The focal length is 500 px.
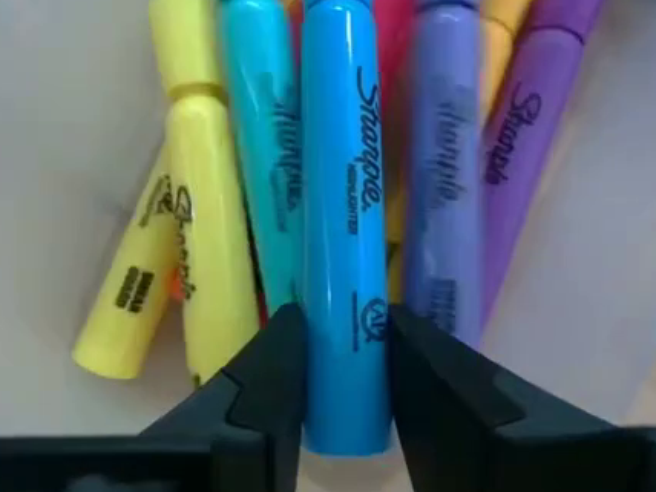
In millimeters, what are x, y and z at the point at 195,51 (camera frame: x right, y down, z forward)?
(-31, -46, 117)

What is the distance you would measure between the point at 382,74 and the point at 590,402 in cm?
10.9

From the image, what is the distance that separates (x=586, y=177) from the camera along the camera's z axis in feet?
0.485

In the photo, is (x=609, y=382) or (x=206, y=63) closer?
(x=206, y=63)

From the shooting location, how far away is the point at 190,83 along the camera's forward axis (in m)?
0.117

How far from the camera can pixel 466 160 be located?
112 mm

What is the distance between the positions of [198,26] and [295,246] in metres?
0.058

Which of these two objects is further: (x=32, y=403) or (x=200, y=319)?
(x=32, y=403)

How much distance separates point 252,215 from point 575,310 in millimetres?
99

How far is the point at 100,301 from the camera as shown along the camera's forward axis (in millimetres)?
137

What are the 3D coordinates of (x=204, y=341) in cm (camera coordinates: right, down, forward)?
(-2.8, 2.2, 11.3)

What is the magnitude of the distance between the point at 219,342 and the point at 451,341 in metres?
0.053

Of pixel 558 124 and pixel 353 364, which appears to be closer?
pixel 353 364

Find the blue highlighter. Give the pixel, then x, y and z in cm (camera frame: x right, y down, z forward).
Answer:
(341,204), at (0.2, -0.8, 9.8)

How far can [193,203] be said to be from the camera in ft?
0.379

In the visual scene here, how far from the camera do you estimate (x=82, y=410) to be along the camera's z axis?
0.496ft

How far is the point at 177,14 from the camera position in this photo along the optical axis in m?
0.118

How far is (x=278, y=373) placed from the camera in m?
0.074
